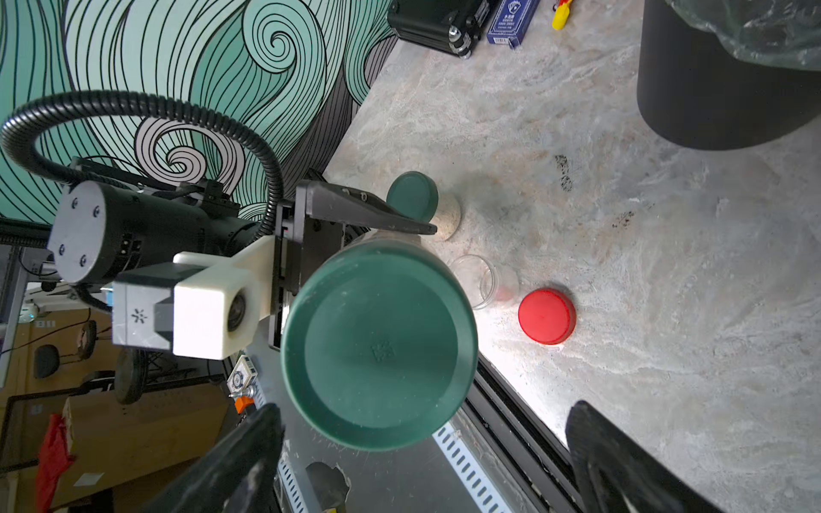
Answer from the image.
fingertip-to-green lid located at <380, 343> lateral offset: 15 millimeters to the left
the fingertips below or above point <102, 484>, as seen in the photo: above
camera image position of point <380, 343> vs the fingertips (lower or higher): higher
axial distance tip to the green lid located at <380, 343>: 22 millimeters
